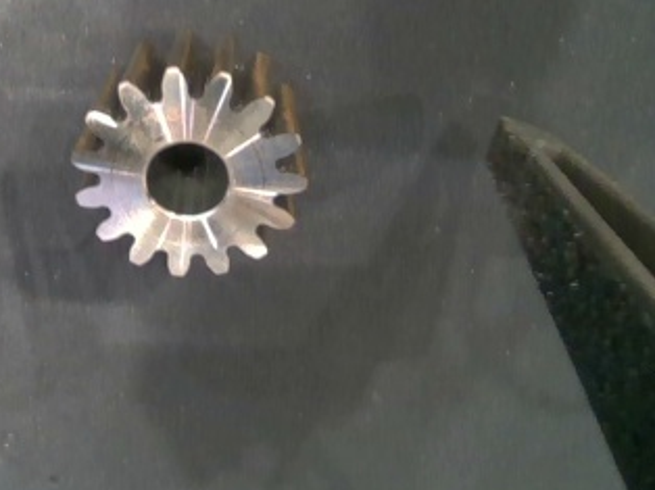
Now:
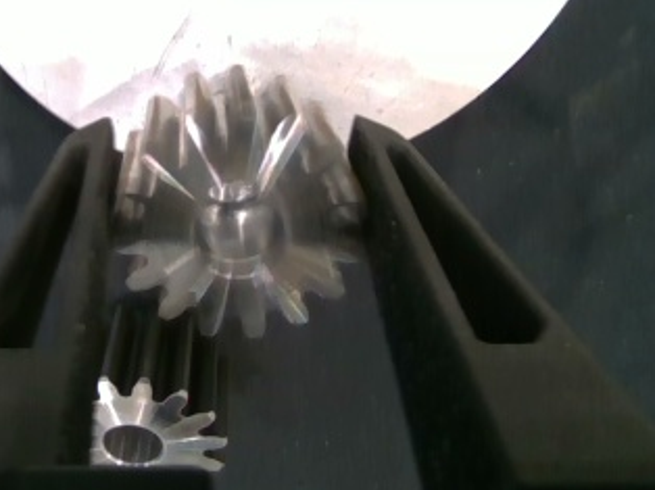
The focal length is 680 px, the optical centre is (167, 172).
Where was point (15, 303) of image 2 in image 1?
on the gripper
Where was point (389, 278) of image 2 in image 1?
on the gripper
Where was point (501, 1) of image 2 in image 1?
out of view
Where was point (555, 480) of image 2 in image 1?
on the gripper
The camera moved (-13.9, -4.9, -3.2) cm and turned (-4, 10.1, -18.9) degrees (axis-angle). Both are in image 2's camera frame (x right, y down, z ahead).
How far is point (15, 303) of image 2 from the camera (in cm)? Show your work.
In image 1: it moves with the camera, so can't triangulate
Depth ≈ 8.5 cm
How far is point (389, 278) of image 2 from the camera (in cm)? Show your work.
In image 1: it moves with the camera, so can't triangulate
Depth ≈ 9.8 cm
